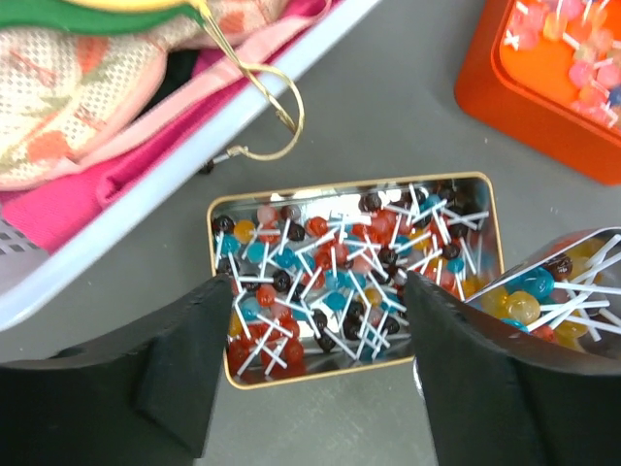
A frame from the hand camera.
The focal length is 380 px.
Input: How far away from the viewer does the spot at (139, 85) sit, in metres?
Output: Depth: 0.205 m.
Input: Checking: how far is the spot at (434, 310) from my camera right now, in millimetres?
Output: It's roughly 111 mm from the lens.
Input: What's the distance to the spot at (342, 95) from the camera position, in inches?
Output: Looks like 12.2 in.
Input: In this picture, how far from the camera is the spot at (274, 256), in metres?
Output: Roughly 0.268 m.
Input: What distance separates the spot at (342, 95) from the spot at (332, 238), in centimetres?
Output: Around 12.3 cm.
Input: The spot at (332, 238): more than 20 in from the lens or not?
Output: no
